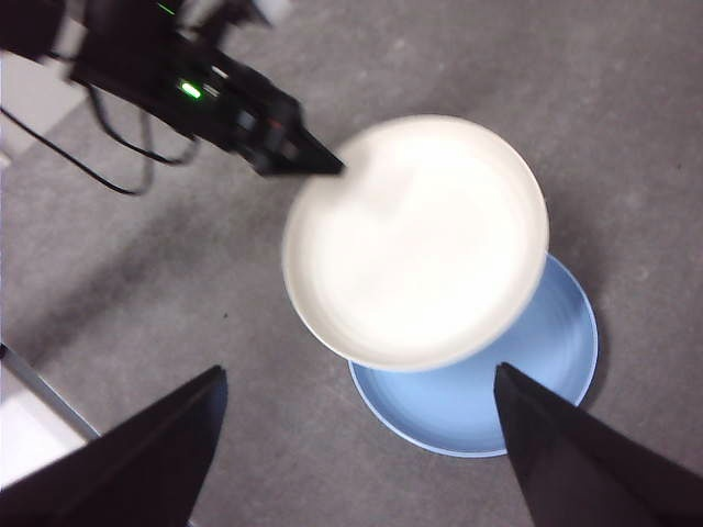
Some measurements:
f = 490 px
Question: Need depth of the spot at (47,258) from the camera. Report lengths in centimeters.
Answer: Around 60.0cm.

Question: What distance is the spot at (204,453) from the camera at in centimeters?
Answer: Around 10.8cm.

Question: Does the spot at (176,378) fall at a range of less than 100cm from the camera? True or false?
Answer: True.

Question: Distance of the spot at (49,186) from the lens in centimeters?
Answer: Around 67.7cm.

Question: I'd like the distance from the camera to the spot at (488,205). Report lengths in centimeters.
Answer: Around 36.0cm.

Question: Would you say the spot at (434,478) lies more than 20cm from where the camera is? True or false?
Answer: True.

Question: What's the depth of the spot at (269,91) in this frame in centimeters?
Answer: Around 33.7cm.

